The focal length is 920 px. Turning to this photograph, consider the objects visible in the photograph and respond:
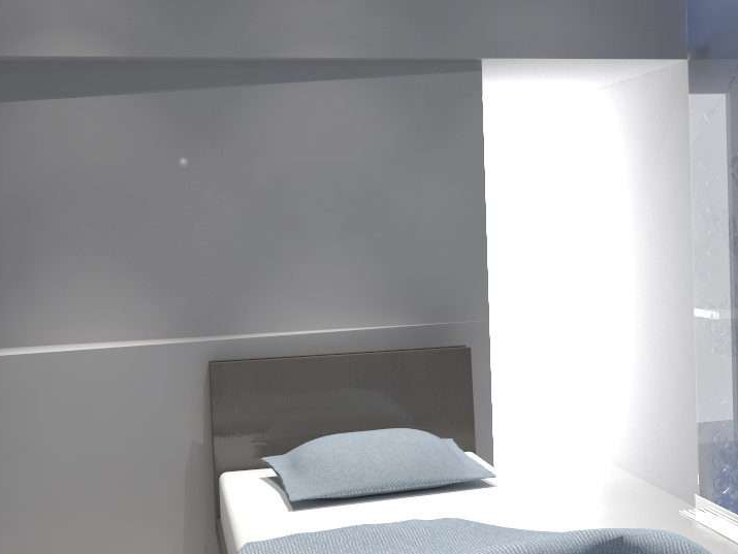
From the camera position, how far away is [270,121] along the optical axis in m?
3.66

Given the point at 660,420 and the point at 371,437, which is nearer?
the point at 371,437

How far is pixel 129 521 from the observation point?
3443 millimetres

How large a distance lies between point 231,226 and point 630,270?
2.13m

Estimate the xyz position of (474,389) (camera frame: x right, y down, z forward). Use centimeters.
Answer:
(44, 47, 390)

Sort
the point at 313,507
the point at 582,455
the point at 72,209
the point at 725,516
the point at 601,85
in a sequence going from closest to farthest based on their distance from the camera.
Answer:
the point at 313,507 → the point at 72,209 → the point at 725,516 → the point at 601,85 → the point at 582,455

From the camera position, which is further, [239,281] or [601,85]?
[601,85]

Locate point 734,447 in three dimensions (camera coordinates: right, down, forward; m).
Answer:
(1.51, 0.70, 3.87)

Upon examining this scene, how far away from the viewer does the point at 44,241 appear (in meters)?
3.49

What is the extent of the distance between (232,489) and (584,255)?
2719 millimetres

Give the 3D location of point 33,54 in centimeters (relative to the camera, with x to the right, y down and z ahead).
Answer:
(-126, -83, 336)

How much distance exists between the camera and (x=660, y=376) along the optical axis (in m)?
4.44

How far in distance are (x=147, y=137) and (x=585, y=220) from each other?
260 cm

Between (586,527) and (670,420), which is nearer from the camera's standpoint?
(586,527)

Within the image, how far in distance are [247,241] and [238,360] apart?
0.48 meters

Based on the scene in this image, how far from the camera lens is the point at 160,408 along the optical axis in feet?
11.4

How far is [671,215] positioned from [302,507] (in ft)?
7.58

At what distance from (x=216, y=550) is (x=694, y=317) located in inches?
90.3

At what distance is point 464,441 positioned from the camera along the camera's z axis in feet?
12.0

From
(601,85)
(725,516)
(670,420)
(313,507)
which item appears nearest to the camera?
(313,507)

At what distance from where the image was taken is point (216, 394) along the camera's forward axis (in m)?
3.44

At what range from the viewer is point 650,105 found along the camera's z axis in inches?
173

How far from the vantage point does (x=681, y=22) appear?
404 cm
